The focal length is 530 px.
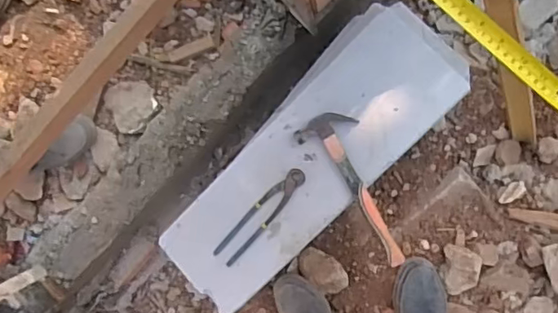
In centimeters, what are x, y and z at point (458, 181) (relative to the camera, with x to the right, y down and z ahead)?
(39.7, 5.5, 118.2)

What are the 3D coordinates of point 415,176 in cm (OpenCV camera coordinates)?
(31.0, 4.5, 121.1)

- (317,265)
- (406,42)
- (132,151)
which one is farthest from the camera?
(132,151)

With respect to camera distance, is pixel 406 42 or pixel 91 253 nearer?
pixel 406 42

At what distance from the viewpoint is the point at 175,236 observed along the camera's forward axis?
1004 millimetres

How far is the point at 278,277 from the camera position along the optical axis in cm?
121.4

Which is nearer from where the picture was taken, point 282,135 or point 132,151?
point 282,135

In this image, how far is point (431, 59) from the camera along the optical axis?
0.89m

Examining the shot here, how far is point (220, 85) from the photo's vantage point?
3.766ft

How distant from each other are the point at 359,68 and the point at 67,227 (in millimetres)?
889

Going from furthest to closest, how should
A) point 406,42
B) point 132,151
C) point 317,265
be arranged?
point 132,151 → point 317,265 → point 406,42

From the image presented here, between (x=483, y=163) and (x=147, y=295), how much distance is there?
0.93m

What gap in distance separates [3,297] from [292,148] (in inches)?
25.64

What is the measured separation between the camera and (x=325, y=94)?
3.008ft

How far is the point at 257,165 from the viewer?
96.9cm

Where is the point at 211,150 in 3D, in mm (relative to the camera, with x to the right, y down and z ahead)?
(-155, -14, 1227)

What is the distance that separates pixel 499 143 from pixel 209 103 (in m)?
0.66

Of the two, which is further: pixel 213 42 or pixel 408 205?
pixel 213 42

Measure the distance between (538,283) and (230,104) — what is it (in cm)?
77.2

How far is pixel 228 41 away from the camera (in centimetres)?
130.4

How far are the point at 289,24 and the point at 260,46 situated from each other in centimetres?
7.5

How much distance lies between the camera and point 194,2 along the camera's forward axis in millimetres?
1362

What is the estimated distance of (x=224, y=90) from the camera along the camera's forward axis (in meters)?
1.14
